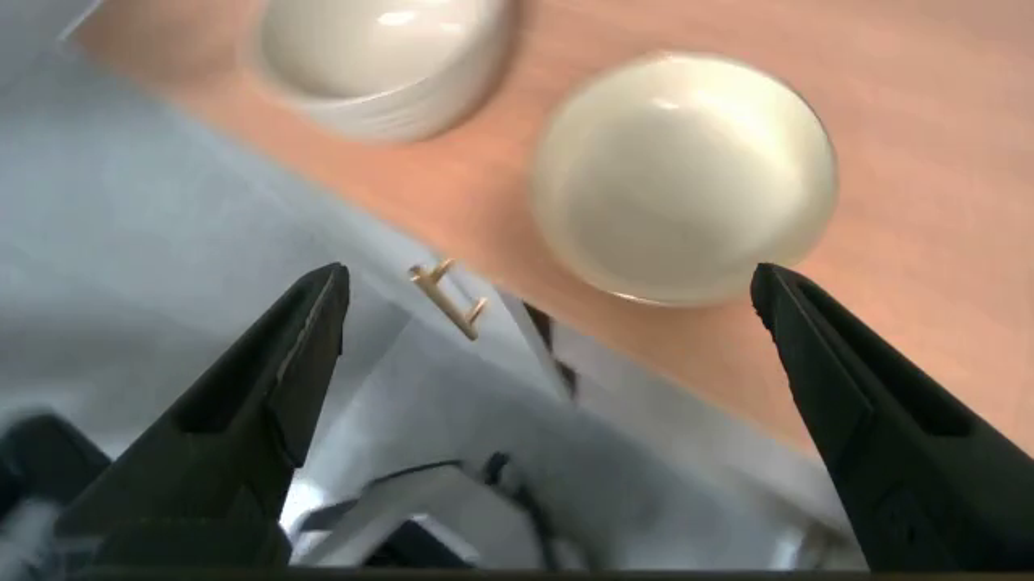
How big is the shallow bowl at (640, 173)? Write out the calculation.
Actual size ≈ 14.5 cm
Endpoints: (536, 155), (832, 207)
Size in the image = √((832 - 536)² + (207 - 155)²) = 301 px
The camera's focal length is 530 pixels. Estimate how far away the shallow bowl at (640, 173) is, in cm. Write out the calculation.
Depth = focal length · actual size / size in the image = 530 · 14.5 / 301 = 25.5 cm
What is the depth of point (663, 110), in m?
0.291
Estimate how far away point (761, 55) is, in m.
0.315
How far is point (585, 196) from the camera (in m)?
0.286
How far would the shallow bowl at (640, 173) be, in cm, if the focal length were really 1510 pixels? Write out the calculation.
Depth = focal length · actual size / size in the image = 1510 · 14.5 / 301 = 72.7 cm
